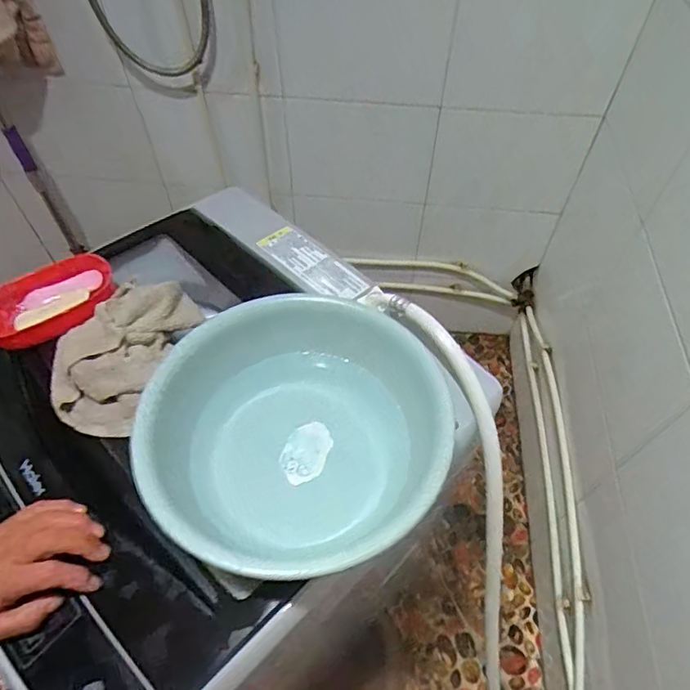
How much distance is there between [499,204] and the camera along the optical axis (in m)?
1.162

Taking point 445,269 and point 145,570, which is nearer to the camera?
point 145,570

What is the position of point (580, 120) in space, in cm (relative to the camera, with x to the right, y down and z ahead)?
(46.6, -44.5, 102.0)

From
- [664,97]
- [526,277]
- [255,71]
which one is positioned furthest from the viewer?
[526,277]

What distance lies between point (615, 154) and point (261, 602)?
1087 millimetres

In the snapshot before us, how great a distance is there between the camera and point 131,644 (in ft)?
1.359

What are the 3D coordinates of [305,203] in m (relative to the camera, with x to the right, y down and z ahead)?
(-0.098, -0.351, 1.274)

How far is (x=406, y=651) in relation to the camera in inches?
45.61

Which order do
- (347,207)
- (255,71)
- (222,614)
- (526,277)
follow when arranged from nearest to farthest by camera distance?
(222,614) → (255,71) → (347,207) → (526,277)

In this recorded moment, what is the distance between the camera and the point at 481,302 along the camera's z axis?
1451 millimetres

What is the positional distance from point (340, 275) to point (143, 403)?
1.004 ft

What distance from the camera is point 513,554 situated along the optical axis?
4.082 ft

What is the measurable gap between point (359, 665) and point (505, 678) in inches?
12.52

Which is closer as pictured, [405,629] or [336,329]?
[336,329]

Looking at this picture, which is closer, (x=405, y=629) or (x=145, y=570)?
(x=145, y=570)

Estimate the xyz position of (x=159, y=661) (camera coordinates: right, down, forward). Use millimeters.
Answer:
(-147, 251, 408)

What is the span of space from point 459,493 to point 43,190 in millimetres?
1274

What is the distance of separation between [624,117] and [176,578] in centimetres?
110.4

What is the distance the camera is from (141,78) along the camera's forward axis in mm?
887

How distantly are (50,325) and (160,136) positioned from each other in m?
0.787

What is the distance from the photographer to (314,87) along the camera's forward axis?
49.91 inches

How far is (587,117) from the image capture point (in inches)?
39.78

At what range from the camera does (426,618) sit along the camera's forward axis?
1.181 metres
